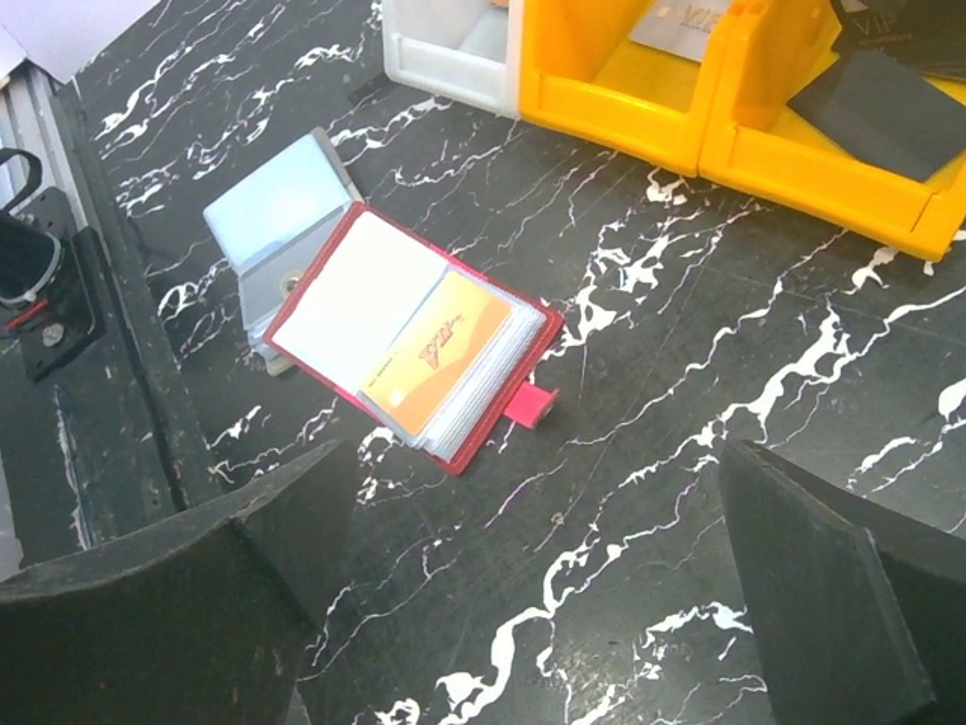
Which side of the gold VIP card at [462, 313] do I put my fingers on to slide it closer to the gripper, left or right, in the camera view? Format: JSON
=> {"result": "left"}
Should an alarm that triggers when the gold VIP card at [462, 313] is left of the gripper in the camera view stay silent? Format: JSON
=> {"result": "no"}
